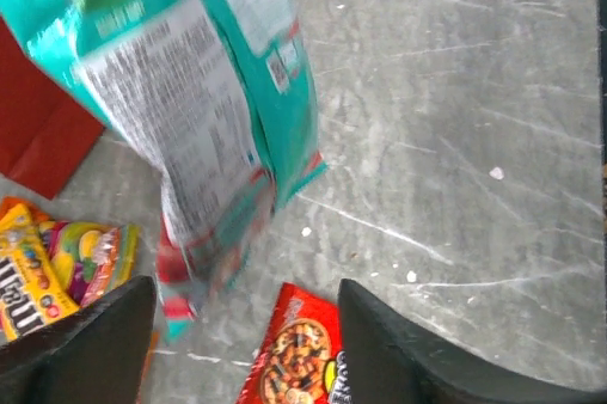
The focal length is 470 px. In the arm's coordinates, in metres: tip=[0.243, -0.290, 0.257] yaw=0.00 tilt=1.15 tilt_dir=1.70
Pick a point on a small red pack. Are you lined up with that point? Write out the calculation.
Small red pack: pixel (295, 390)
Spot straight below the gripper: (361, 334)
Error right in the picture ≈ -0.047 m
Error up in the picture ≈ -0.041 m
Picture right, in the arm's axes = (cos(yaw), sin(yaw)) = (cos(0.00), sin(0.00)) = (1.000, 0.000)
Picture up, in the arm's axes = (-sin(yaw), cos(yaw)) = (0.000, 1.000)
Move = error right × picture right + error up × picture up = -0.047 × (1.000, 0.000) + (-0.041) × (0.000, 1.000) = (-0.047, -0.041) m
Goal = tip + move = (0.243, -0.290) + (-0.047, -0.041) = (0.196, -0.331) m
Distance to move = √((-0.047)² + (-0.041)²) = 0.062 m
Lined up (within 0.02 m)? 0.062 ≥ 0.02, so no
